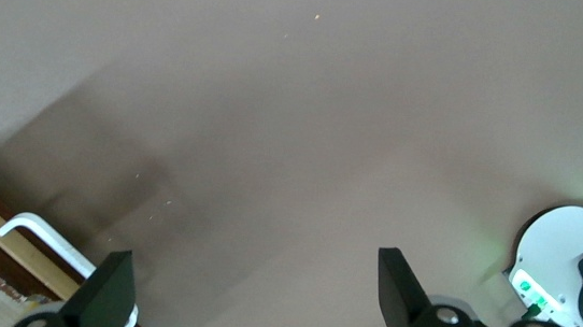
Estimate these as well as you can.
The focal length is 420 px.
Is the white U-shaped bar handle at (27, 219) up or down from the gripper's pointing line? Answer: down
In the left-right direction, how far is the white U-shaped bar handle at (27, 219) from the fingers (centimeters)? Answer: 23.0 cm left
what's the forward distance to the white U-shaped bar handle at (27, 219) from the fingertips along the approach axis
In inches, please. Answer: 8.7 in
